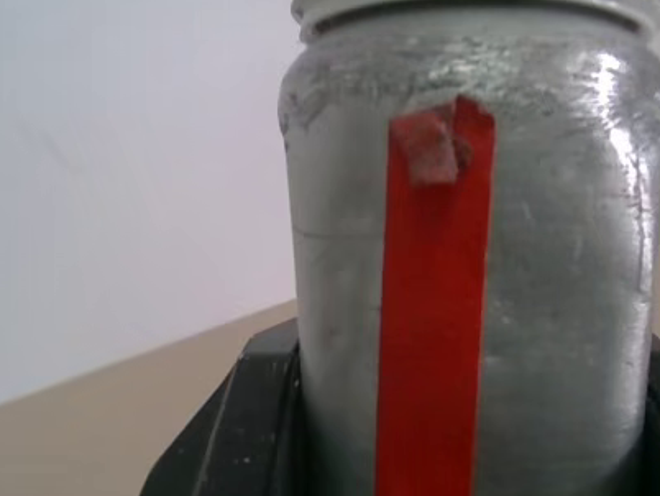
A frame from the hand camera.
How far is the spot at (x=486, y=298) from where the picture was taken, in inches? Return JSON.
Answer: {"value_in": 2.3}
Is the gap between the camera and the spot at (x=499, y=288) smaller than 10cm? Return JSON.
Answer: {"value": true}
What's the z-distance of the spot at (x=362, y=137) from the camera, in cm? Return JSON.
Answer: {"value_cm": 6.1}
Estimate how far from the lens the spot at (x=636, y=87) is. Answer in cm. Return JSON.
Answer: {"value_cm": 6.0}
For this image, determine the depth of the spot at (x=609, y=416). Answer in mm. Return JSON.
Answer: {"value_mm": 60}
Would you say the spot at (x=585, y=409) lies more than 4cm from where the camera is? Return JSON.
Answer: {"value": true}
